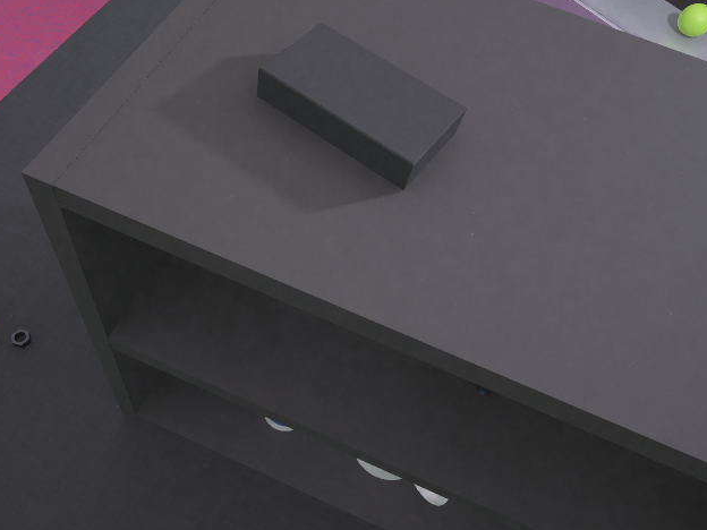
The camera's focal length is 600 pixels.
Query: depth from camera for the box at pixel column 360, row 103
Measure in cm. Number only.
Result: 31.1
Query: depth from camera for the surface at column 0, row 287
Measure in cm. Number only.
Result: 60.9
Query: depth from camera for the surface at column 233, row 430
Measure in cm. Number only.
Result: 56.2
Query: depth from camera for the surface at column 102, row 486
Measure in cm. Number only.
Result: 52.9
Query: depth from camera for the surface at column 198, row 393
Measure in cm. Number only.
Result: 57.4
Query: depth from camera for the surface at column 407, row 488
Measure in cm. Number only.
Result: 56.6
Query: 70 cm: is the surface at column 437, row 267 farther than that from the camera? Write 1 for yes and 0 for no.
Result: 0
